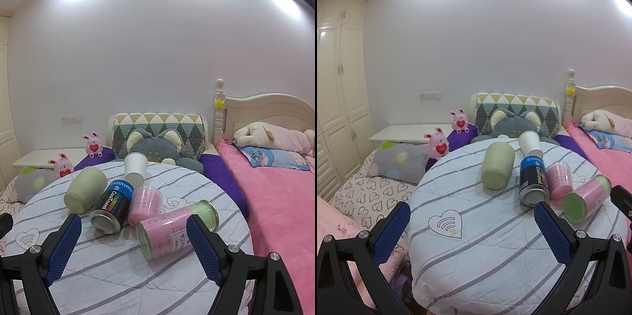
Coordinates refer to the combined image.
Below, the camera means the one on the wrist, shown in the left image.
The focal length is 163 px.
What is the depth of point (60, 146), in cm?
158.7
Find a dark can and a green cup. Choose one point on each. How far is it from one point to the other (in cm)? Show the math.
Dark can: pixel (112, 208), depth ≈ 28.6 cm
Green cup: pixel (86, 194), depth ≈ 34.5 cm
Difference across the image ≈ 6.9 cm
Depth difference = 34.5 - 28.6 = 5.9 cm
Distance = sqrt(difference across the image^2 + depth difference^2) = sqrt(6.9^2 + 5.9^2) = 9.1 cm
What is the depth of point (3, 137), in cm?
146.0
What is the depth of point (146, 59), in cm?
101.7
